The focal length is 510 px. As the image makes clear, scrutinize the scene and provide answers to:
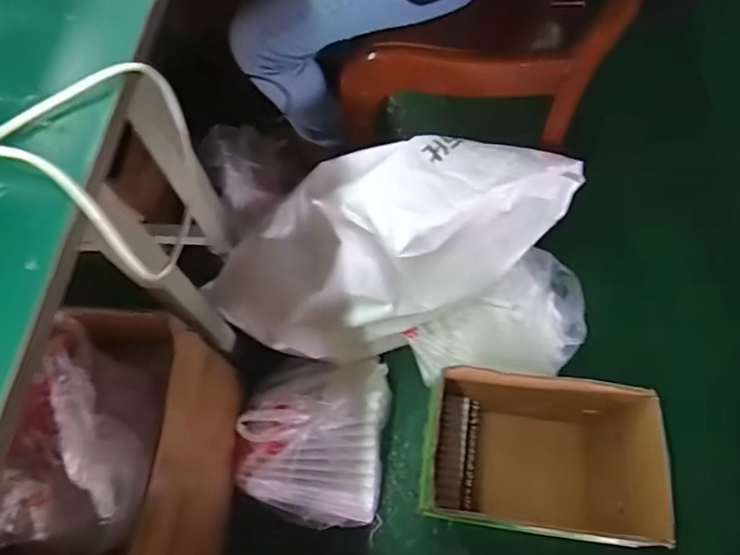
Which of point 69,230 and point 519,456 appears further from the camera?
point 519,456

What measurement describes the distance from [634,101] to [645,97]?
0.026m

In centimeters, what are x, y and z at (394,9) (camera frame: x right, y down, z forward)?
(4.0, -44.7, 84.2)

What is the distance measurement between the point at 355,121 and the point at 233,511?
0.792m

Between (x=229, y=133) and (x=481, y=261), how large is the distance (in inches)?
23.14

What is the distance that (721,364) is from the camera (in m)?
0.891

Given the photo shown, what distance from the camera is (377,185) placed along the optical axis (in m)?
0.863

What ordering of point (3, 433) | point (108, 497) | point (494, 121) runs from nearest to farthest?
1. point (3, 433)
2. point (108, 497)
3. point (494, 121)

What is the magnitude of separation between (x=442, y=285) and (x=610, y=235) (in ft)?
1.534

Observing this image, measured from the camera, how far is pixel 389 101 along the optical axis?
4.560 feet

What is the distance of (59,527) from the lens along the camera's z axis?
58.7 cm

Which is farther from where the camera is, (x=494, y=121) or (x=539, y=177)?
(x=494, y=121)

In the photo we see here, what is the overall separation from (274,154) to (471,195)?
23.66 inches

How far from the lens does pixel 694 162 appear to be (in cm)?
101.3

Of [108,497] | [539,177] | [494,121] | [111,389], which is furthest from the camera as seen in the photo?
[494,121]

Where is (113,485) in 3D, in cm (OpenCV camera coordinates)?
(-30.0, 24.4, 59.1)

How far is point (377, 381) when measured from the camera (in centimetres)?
98.7

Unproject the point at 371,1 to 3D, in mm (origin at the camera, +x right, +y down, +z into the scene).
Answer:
(3, -454, 831)

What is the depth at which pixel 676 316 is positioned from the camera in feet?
3.230

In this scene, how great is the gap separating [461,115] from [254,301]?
34.56 inches

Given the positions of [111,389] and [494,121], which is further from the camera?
[494,121]

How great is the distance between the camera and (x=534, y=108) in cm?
140.1

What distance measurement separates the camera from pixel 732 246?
0.887 metres
